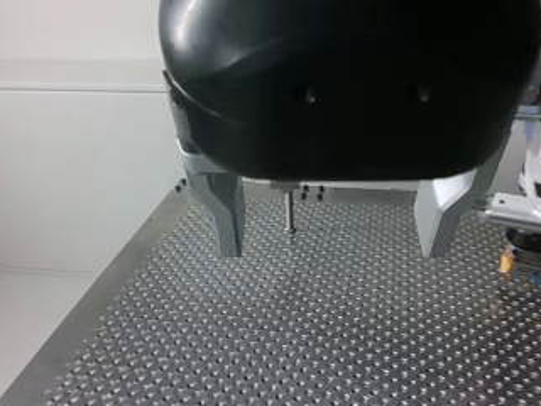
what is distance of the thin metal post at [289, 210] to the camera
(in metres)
0.811 m
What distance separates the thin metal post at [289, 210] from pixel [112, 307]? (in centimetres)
29.7 cm
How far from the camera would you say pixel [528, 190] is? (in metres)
0.546 m
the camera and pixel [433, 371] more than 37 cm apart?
Yes
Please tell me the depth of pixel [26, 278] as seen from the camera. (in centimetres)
194.1 cm
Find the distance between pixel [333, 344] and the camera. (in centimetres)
60.7 cm
